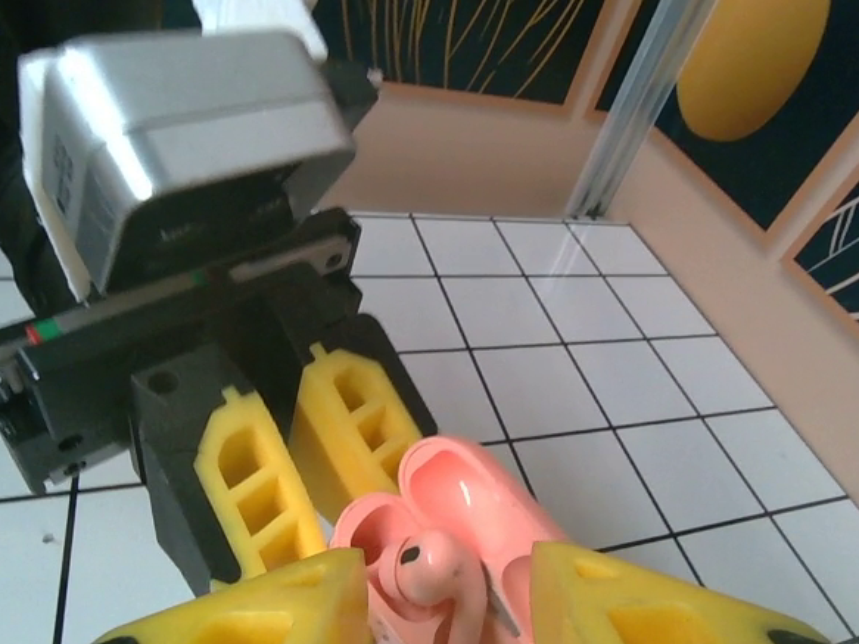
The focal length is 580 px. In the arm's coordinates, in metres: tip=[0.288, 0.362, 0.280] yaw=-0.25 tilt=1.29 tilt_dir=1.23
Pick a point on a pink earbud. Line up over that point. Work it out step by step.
Pink earbud: at (426, 571)
Where the gripper would land: (405, 642)
Gap right in the image ~ 0.001 m
Gap up in the image ~ 0.008 m
Image right, in the arm's axes = (cos(yaw), sin(yaw)) = (cos(-0.25), sin(-0.25)) = (0.969, -0.247)
Image up, in the arm's axes = (-sin(yaw), cos(yaw)) = (0.247, 0.969)
Move = gap right * image right + gap up * image up = 0.001 * (0.969, -0.247) + 0.008 * (0.247, 0.969) = (0.003, 0.008) m
Target = tip + move = (0.288, 0.362) + (0.003, 0.008) = (0.291, 0.370) m
Distance to move = sqrt(0.003**2 + 0.008**2) = 0.009 m
Already lined up (within 0.02 m)? 0.009 < 0.02, so yes
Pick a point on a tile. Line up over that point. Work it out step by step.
Tile: at (694, 485)
Where the gripper would land: (405, 642)
Gap right in the image ~ 0.287 m
Gap up in the image ~ 0.228 m
Image right, in the arm's axes = (cos(yaw), sin(yaw)) = (cos(-0.25), sin(-0.25)) = (0.969, -0.247)
Image up, in the arm's axes = (-sin(yaw), cos(yaw)) = (0.247, 0.969)
Move = gap right * image right + gap up * image up = 0.287 * (0.969, -0.247) + 0.228 * (0.247, 0.969) = (0.334, 0.150) m
Target = tip + move = (0.288, 0.362) + (0.334, 0.150) = (0.622, 0.512) m
Distance to move = sqrt(0.334**2 + 0.150**2) = 0.366 m
Already lined up (within 0.02 m)? 0.366 >= 0.02, so no
